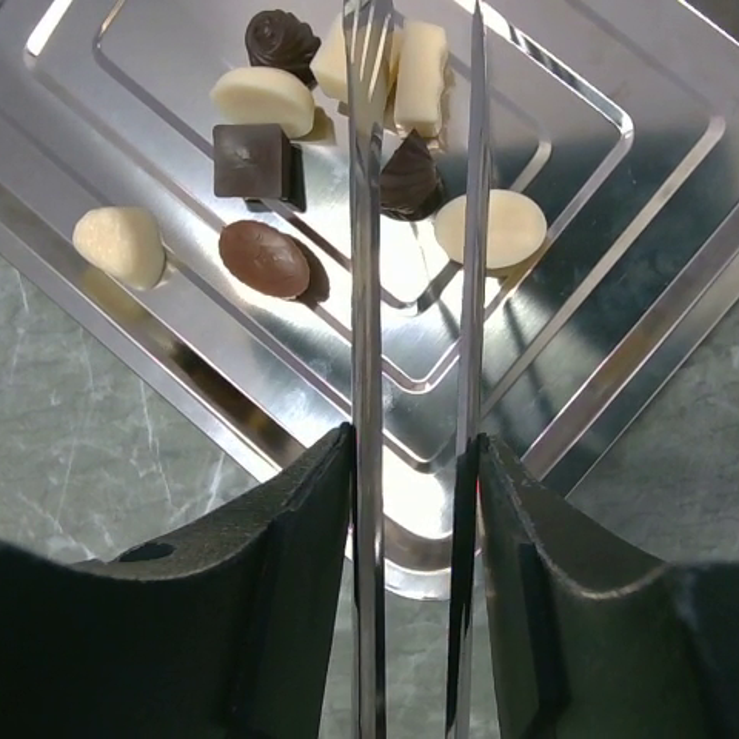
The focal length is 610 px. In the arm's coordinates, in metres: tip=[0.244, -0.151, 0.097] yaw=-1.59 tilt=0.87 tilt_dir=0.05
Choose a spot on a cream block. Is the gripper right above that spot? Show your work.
Cream block: at (417, 74)
Spot straight below the gripper: (444, 416)
Gap right in the image ≈ -0.008 m
Gap up in the image ≈ 0.122 m
Image right, in the arm's axes = (cos(yaw), sin(yaw)) = (cos(-1.59), sin(-1.59)) = (-0.019, -1.000)
Image up, in the arm's axes = (-sin(yaw), cos(yaw)) = (1.000, -0.019)
Move = gap right × image right + gap up × image up = -0.008 × (-0.019, -1.000) + 0.122 × (1.000, -0.019) = (0.122, 0.006) m
Target = tip + move = (0.244, -0.151) + (0.122, 0.006) = (0.366, -0.145) m
Distance to move = √(0.122² + 0.006²) = 0.122 m
Lined up (within 0.02 m)? 0.122 ≥ 0.02, so no
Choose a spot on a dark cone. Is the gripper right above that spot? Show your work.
Dark cone: at (408, 177)
Spot straight below the gripper: (444, 416)
Gap right in the image ≈ -0.012 m
Gap up in the image ≈ 0.085 m
Image right, in the arm's axes = (cos(yaw), sin(yaw)) = (cos(-1.59), sin(-1.59)) = (-0.019, -1.000)
Image up, in the arm's axes = (-sin(yaw), cos(yaw)) = (1.000, -0.019)
Move = gap right × image right + gap up × image up = -0.012 × (-0.019, -1.000) + 0.085 × (1.000, -0.019) = (0.085, 0.010) m
Target = tip + move = (0.244, -0.151) + (0.085, 0.010) = (0.329, -0.141) m
Distance to move = √(0.085² + 0.010²) = 0.086 m
Lined up (within 0.02 m)? 0.086 ≥ 0.02, so no
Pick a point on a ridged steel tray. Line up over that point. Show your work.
Ridged steel tray: at (719, 185)
Spot straight below the gripper: (444, 416)
Gap right in the image ≈ 0.101 m
Gap up in the image ≈ 0.087 m
Image right, in the arm's axes = (cos(yaw), sin(yaw)) = (cos(-1.59), sin(-1.59)) = (-0.019, -1.000)
Image up, in the arm's axes = (-sin(yaw), cos(yaw)) = (1.000, -0.019)
Move = gap right × image right + gap up × image up = 0.101 × (-0.019, -1.000) + 0.087 × (1.000, -0.019) = (0.085, -0.103) m
Target = tip + move = (0.244, -0.151) + (0.085, -0.103) = (0.329, -0.254) m
Distance to move = √(0.085² + (-0.103)²) = 0.134 m
Lined up already (within 0.02 m)? 0.134 ≥ 0.02, so no
